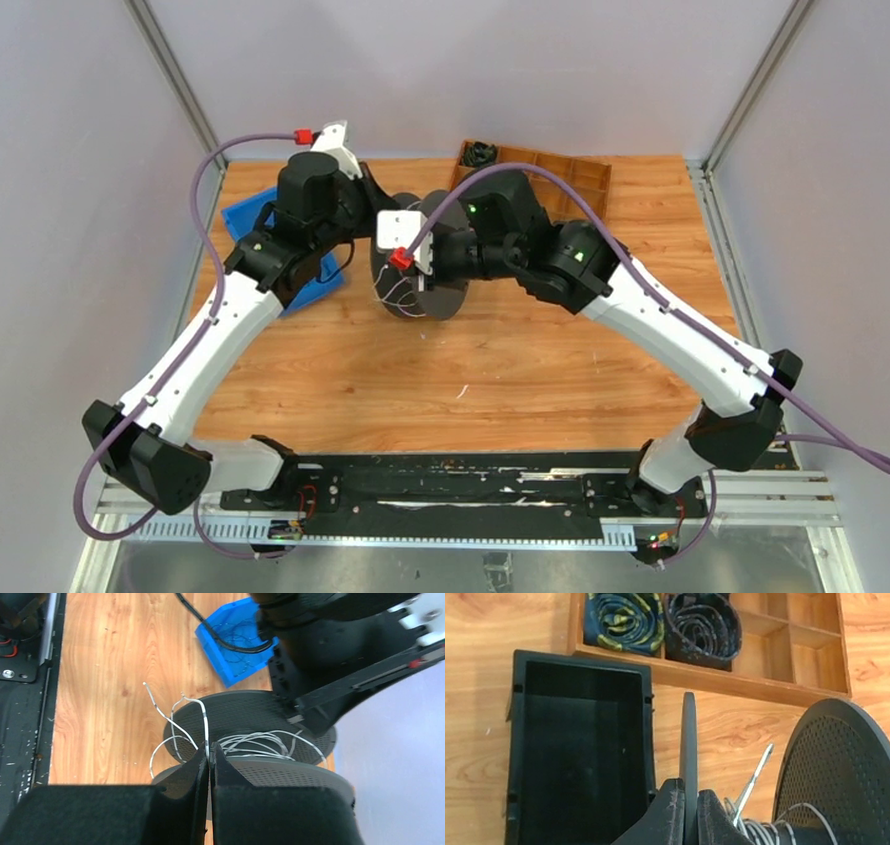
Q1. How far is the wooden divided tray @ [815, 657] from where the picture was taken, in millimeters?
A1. 619 mm.

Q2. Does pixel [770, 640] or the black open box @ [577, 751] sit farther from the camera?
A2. Pixel [770, 640].

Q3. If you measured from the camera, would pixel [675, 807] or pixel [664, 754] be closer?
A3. Pixel [675, 807].

